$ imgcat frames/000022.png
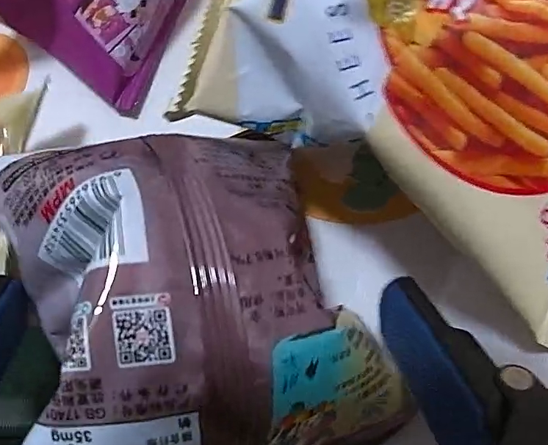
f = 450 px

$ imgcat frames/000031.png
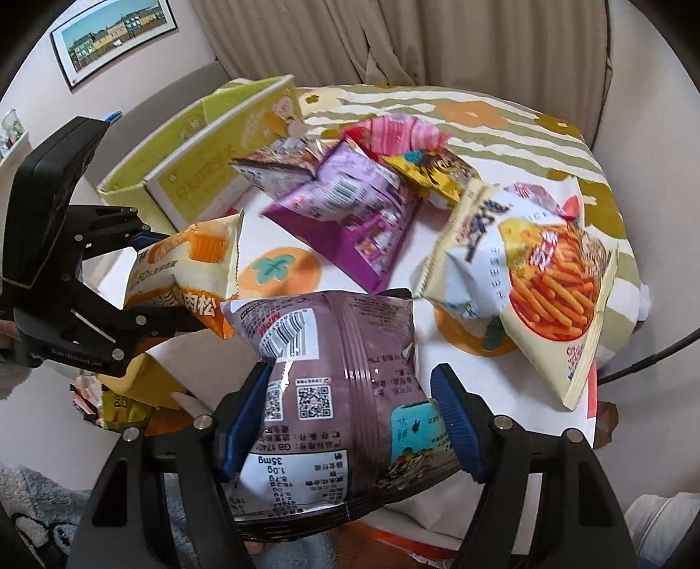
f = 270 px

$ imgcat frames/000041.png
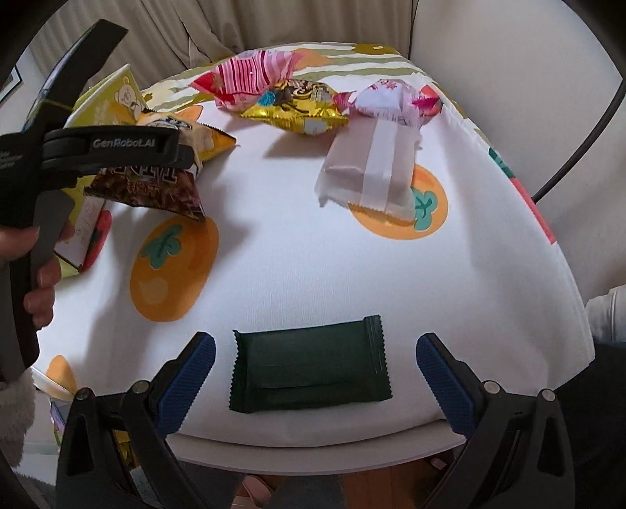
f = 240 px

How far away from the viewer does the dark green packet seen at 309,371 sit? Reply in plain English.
The depth is 133 millimeters.
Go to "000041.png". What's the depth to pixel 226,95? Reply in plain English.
Close to 187 millimeters.
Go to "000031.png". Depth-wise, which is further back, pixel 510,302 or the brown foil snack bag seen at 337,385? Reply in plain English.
Pixel 510,302 is further away.
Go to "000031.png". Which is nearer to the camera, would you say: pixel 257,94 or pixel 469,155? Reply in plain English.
Going with pixel 257,94.
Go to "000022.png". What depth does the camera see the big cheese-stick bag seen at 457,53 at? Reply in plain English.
The depth is 85 millimeters.
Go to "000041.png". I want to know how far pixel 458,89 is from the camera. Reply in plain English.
That's 627 millimeters.
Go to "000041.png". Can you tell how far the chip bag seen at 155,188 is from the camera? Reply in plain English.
Approximately 152 millimeters.
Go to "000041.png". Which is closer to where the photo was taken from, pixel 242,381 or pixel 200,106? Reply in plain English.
Looks like pixel 242,381.
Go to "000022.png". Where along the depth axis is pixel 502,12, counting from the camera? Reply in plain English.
I'd estimate 81 millimeters.
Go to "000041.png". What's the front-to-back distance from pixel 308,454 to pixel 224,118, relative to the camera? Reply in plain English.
It's 149 millimeters farther away.
